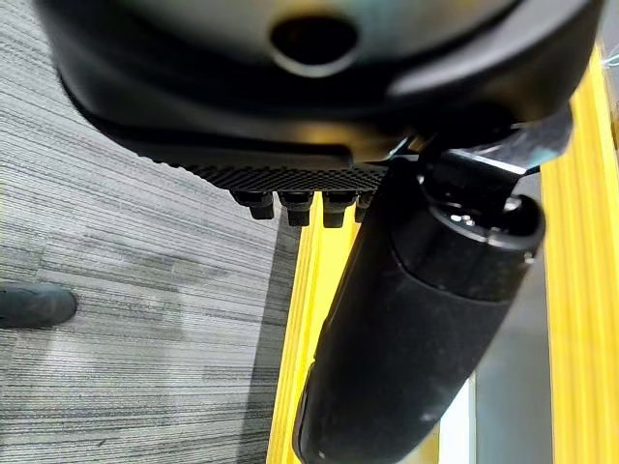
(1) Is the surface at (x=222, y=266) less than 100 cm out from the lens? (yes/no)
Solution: yes
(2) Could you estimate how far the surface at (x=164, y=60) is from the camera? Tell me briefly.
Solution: The depth of the surface at (x=164, y=60) is 4.4 cm.
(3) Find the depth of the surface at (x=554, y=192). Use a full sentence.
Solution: Looking through the camera, the surface at (x=554, y=192) is about 28.3 cm away.
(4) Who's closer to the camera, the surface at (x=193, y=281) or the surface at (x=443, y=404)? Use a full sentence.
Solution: Depth-wise, of the surface at (x=193, y=281) and the surface at (x=443, y=404), the nearer is the surface at (x=443, y=404).
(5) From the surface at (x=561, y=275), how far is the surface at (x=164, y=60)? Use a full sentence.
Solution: The distance separating the surface at (x=561, y=275) and the surface at (x=164, y=60) is roughly 32.6 cm.
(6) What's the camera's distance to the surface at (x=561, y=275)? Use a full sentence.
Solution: The surface at (x=561, y=275) appears at a camera distance of 26.2 cm.
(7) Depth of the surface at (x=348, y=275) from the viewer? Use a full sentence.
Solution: The estimated depth of the surface at (x=348, y=275) from the camera is 7.5 cm.
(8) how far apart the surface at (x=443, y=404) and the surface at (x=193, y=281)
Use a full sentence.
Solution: The distance from the surface at (x=443, y=404) to the surface at (x=193, y=281) is 60.9 cm.
